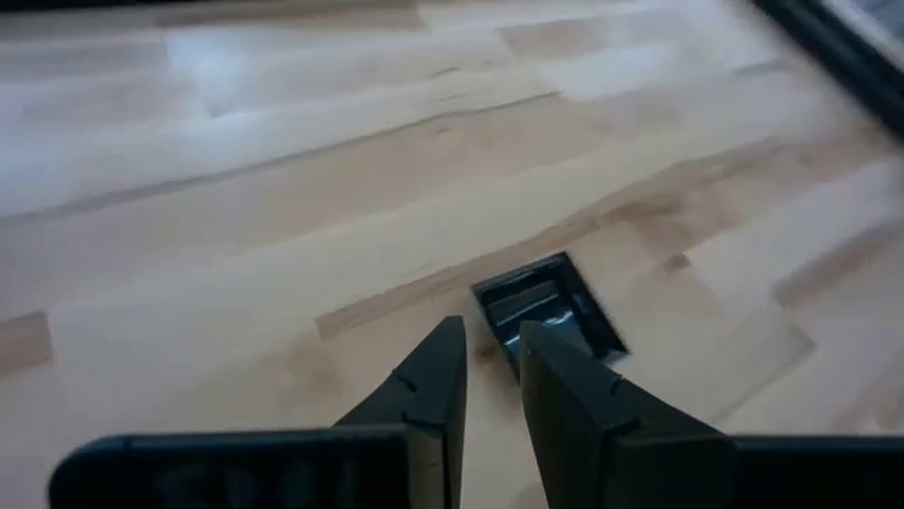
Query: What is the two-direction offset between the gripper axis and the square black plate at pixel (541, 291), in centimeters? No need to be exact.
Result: right 3 cm, down 4 cm
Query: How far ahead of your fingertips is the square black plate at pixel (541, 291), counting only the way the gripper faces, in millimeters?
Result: 119 mm
